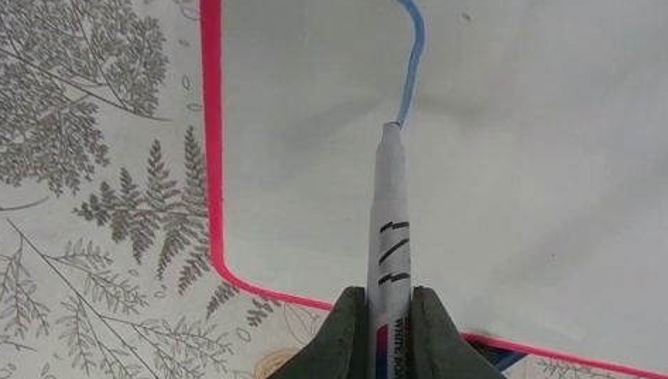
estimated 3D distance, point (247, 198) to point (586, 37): 13 centimetres
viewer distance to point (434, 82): 17 centimetres
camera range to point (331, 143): 20 centimetres
